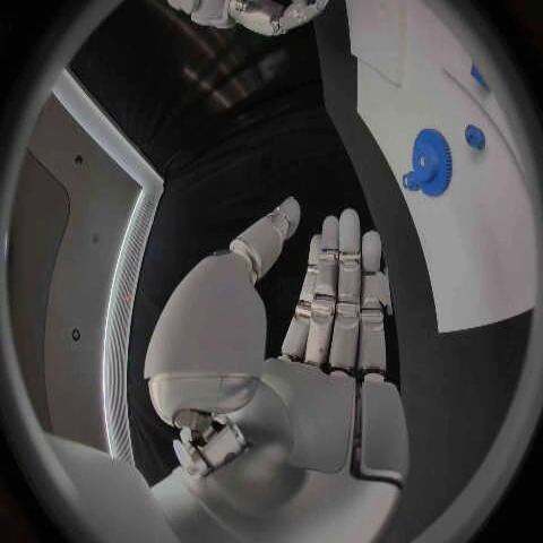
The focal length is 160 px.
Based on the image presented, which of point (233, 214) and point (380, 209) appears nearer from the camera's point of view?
point (380, 209)

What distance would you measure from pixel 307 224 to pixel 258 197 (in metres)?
0.334

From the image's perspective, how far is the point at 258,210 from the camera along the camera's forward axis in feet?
2.738

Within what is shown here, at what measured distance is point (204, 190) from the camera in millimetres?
1082

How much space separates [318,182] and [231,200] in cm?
54.4

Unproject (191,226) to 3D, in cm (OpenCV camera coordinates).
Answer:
(-60.2, -27.3, 101.8)

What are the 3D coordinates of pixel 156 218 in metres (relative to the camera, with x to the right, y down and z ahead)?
(-1.229, -0.458, 1.304)

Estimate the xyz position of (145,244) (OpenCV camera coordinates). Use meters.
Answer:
(-1.305, -0.232, 1.235)

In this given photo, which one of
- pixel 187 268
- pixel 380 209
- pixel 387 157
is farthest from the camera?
pixel 187 268

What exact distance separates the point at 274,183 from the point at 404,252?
0.792 metres

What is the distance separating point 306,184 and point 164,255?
3.726ft

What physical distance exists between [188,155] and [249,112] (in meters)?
0.736

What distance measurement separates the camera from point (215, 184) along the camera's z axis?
3.440 ft

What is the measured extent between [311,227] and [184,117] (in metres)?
1.416

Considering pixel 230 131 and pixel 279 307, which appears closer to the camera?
pixel 279 307

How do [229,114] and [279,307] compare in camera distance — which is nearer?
[279,307]

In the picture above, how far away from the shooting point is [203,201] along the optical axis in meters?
1.047

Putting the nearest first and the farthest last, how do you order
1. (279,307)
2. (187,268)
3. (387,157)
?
(387,157), (279,307), (187,268)

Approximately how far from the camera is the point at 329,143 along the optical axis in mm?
802

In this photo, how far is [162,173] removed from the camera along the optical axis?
1.408 m

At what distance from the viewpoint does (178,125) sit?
1.029 meters

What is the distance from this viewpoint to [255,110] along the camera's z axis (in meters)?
1.084

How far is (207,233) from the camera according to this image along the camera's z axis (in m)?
0.933
